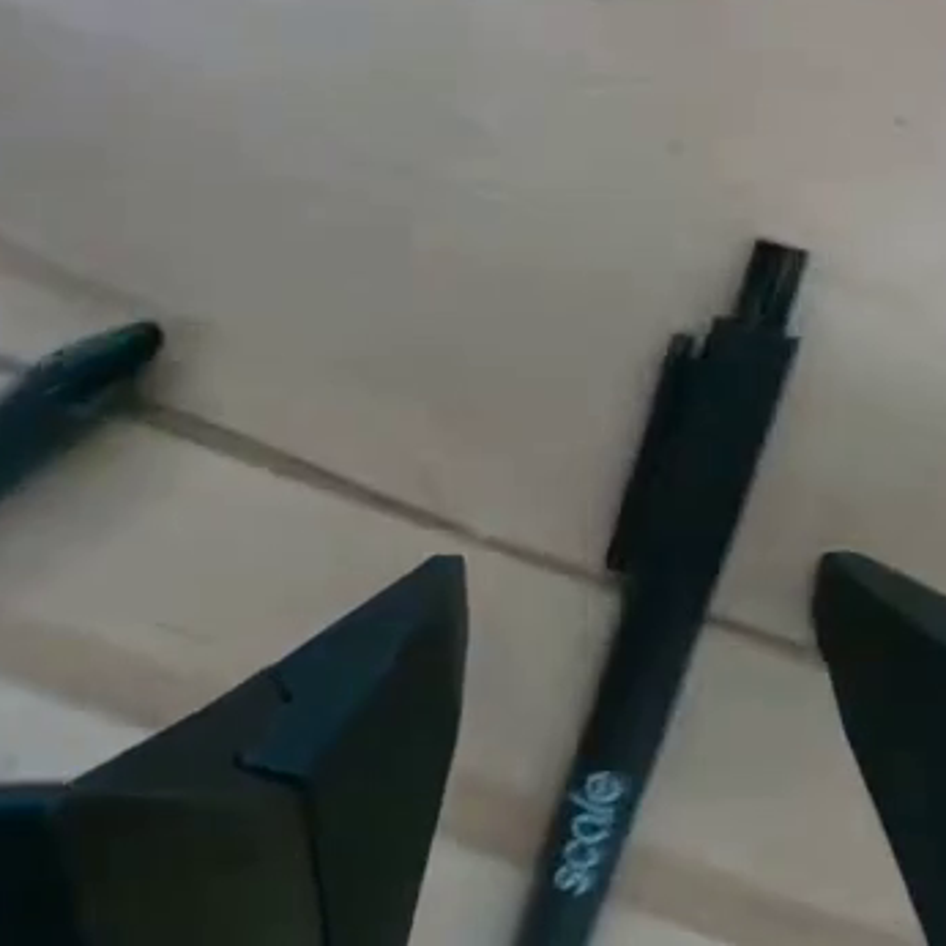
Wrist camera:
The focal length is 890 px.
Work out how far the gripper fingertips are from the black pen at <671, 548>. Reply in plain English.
Distance from the claw tips to the black pen at <671, 548> is estimated at 8 mm.
